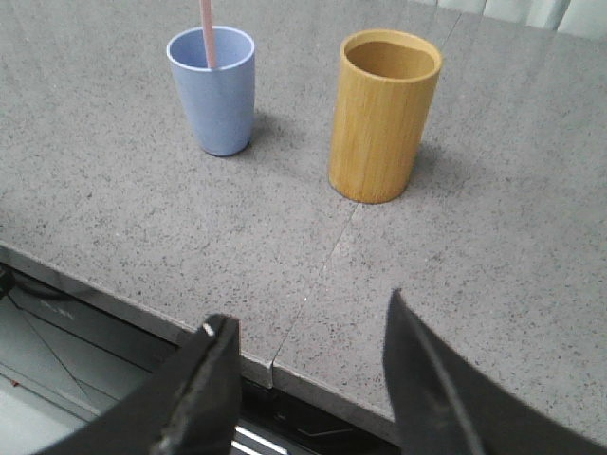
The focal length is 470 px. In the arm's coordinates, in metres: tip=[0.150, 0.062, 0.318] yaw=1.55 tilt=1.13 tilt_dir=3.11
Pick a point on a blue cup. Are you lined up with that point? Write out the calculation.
Blue cup: pixel (218, 109)
Spot straight below the gripper: below the image
Offset right in the image ≈ -0.078 m
Offset up in the image ≈ 0.311 m
Image right, in the arm's axes = (cos(yaw), sin(yaw)) = (cos(1.55), sin(1.55)) = (0.021, 1.000)
Image up, in the arm's axes = (-sin(yaw), cos(yaw)) = (-1.000, 0.021)
Move = offset right × image right + offset up × image up = -0.078 × (0.021, 1.000) + 0.311 × (-1.000, 0.021) = (-0.313, -0.071) m
New position = tip + move = (0.150, 0.062) + (-0.313, -0.071) = (-0.163, -0.009) m
Length of the move = √((-0.313)² + (-0.071)²) = 0.321 m
Lined up (within 0.02 m)? 0.321 ≥ 0.02, so no
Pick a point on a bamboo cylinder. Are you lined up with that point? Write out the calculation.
Bamboo cylinder: pixel (207, 32)
Spot straight below the gripper: below the image
Offset right in the image ≈ -0.079 m
Offset up in the image ≈ 0.314 m
Image right, in the arm's axes = (cos(yaw), sin(yaw)) = (cos(1.55), sin(1.55)) = (0.021, 1.000)
Image up, in the arm's axes = (-sin(yaw), cos(yaw)) = (-1.000, 0.021)
Move = offset right × image right + offset up × image up = -0.079 × (0.021, 1.000) + 0.314 × (-1.000, 0.021) = (-0.316, -0.072) m
New position = tip + move = (0.150, 0.062) + (-0.316, -0.072) = (-0.166, -0.010) m
Length of the move = √((-0.316)² + (-0.072)²) = 0.324 m
Lined up (within 0.02 m)? 0.324 ≥ 0.02, so no
